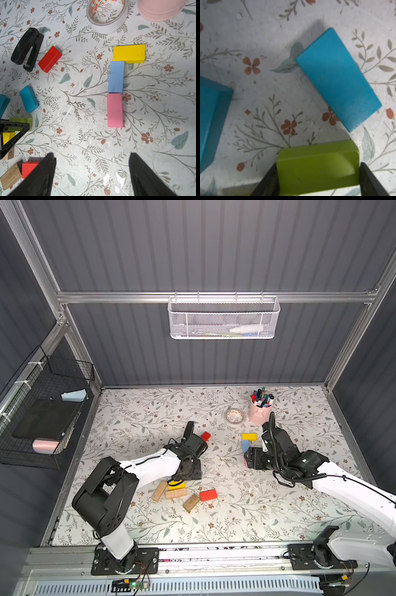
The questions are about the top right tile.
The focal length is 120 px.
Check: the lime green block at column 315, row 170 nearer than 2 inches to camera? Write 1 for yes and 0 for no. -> 0
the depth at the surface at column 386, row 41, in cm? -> 8.0 centimetres.
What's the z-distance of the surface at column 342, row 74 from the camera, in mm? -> 74 millimetres.
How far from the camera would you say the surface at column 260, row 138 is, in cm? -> 10.1 centimetres.
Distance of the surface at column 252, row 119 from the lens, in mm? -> 99 millimetres.
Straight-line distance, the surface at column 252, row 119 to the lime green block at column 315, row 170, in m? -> 0.058 metres.
